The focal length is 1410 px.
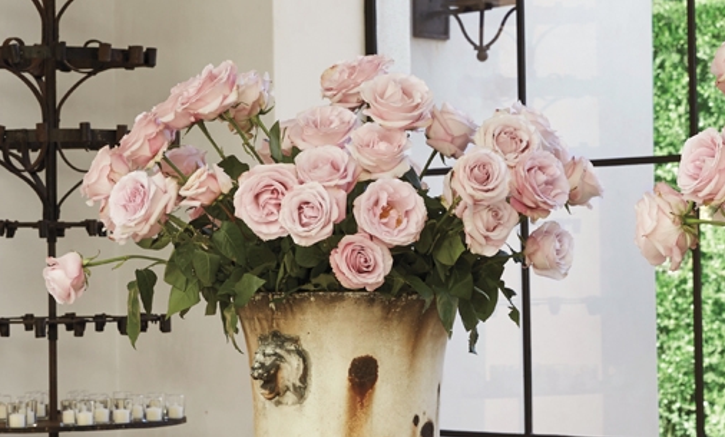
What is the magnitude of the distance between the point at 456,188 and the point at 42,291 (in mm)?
1947

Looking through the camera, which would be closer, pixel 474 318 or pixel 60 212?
pixel 474 318

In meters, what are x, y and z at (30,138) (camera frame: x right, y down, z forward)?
(-0.66, -0.16, 2.86)

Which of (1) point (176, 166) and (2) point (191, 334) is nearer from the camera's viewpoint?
(1) point (176, 166)

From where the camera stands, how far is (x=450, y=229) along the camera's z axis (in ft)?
5.15

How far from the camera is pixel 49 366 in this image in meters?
2.94

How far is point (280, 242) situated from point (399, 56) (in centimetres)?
150

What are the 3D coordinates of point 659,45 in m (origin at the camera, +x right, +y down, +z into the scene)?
(0.61, -0.36, 2.89)

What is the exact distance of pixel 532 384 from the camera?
9.18ft

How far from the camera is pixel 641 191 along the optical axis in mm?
2702

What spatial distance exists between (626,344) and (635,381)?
74 mm

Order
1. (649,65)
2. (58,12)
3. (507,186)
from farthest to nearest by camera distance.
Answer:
(58,12) > (649,65) > (507,186)

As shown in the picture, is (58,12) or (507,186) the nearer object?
(507,186)

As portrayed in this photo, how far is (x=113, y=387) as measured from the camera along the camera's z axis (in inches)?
130

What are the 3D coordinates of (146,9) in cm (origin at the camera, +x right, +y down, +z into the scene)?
(-49, -47, 325)

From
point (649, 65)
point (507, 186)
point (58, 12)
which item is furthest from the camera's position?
point (58, 12)

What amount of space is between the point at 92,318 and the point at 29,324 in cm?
12

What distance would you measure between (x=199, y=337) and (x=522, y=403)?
0.73 m

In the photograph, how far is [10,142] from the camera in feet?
9.38

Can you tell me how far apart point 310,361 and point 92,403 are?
139 centimetres

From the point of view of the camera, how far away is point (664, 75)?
298 cm

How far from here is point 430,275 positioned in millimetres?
1585

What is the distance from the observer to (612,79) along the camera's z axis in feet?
9.05
